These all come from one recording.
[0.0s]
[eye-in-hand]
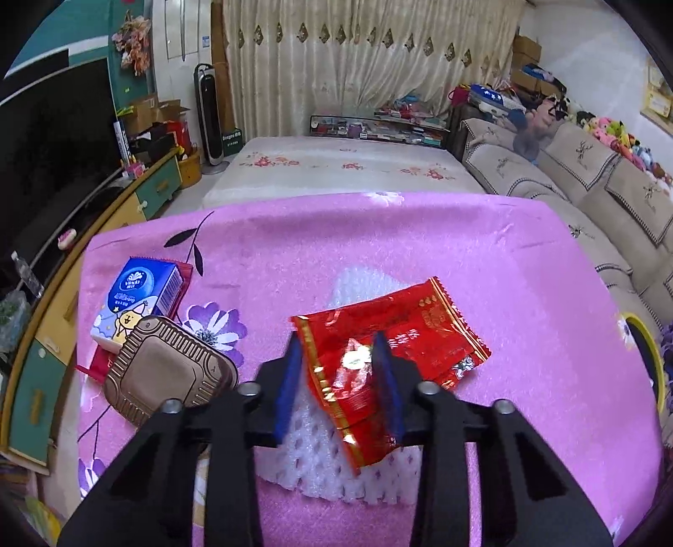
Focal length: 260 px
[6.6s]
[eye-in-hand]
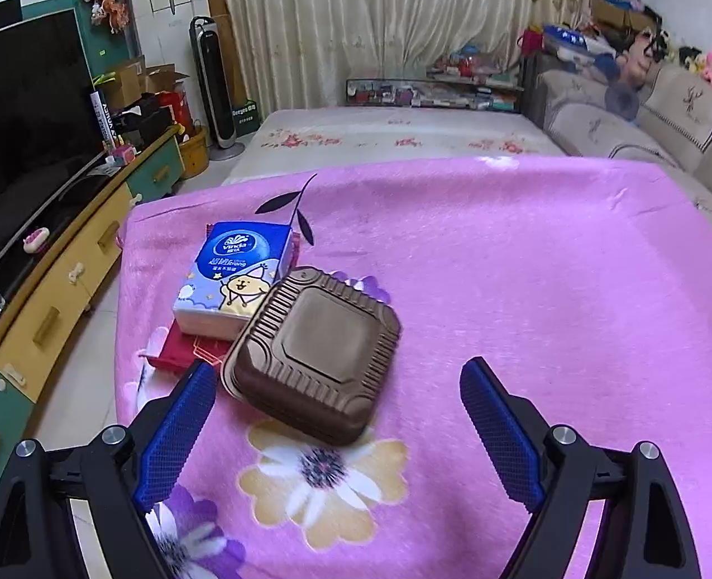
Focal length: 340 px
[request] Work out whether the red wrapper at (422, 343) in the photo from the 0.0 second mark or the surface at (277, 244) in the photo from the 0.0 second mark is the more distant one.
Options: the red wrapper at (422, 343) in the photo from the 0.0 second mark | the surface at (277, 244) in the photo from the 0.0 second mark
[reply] the surface at (277, 244) in the photo from the 0.0 second mark
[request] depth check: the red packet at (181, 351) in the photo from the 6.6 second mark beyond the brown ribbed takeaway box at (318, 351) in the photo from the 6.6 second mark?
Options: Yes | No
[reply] Yes
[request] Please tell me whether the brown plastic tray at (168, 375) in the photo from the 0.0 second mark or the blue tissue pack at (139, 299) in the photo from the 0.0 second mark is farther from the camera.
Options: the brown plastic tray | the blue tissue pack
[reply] the blue tissue pack
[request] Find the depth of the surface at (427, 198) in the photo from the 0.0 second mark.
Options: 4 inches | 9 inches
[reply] 9 inches
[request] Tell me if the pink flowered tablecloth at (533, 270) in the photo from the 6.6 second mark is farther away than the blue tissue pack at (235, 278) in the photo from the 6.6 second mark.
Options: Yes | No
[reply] Yes
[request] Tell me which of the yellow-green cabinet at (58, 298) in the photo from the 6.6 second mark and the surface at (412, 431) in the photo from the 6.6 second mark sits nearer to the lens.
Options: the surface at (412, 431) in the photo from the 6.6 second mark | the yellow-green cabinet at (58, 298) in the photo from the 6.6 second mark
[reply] the surface at (412, 431) in the photo from the 6.6 second mark
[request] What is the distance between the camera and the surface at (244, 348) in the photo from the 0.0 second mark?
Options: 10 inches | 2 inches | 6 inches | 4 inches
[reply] 6 inches
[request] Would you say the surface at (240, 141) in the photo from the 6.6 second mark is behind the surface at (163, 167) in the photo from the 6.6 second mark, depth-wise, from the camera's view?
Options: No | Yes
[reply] Yes
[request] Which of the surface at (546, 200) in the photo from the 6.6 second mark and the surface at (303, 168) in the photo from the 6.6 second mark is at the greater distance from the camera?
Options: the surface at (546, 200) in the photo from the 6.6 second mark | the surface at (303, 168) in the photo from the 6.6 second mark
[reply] the surface at (303, 168) in the photo from the 6.6 second mark
